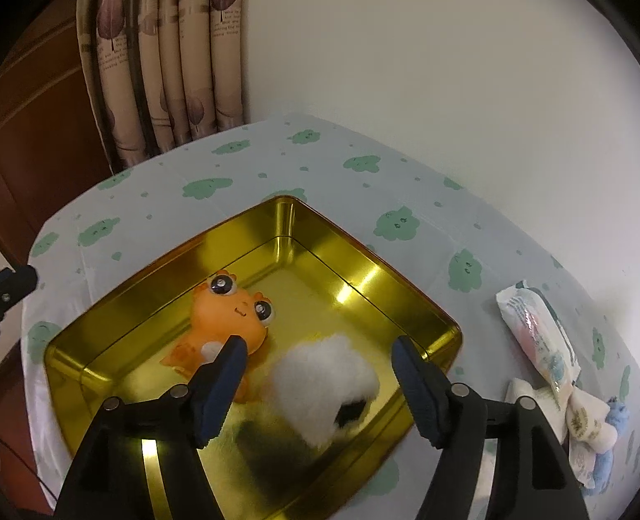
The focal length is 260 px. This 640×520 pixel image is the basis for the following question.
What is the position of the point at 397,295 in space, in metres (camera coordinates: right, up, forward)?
(0.054, -0.024, 0.170)

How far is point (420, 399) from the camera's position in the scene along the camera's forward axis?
0.074 metres

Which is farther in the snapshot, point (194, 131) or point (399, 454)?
point (194, 131)

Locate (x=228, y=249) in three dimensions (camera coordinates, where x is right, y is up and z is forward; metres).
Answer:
(-0.072, 0.008, 0.192)

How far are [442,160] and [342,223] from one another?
0.746 feet

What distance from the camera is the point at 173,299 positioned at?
0.568 feet

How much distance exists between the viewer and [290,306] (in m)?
0.195

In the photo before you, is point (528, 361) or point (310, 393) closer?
point (310, 393)

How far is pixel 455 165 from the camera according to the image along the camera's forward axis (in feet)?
1.111

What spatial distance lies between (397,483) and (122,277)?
0.922 ft

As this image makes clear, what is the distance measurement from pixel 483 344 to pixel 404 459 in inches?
4.80

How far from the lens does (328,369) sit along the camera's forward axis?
11.9 cm

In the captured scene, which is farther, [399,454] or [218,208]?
[218,208]

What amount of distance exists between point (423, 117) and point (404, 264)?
265 millimetres

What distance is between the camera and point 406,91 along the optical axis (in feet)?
1.073

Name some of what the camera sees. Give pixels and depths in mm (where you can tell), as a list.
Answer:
- blue soft toy [614,422]
- orange big-eyed soft toy [234,315]: 136 mm
- plastic packet [536,327]
- gold tin box [375,277]: 179 mm
- white fluffy toy [325,385]: 116 mm

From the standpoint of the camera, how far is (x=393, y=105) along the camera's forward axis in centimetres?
35.9

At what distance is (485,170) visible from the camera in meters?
0.304
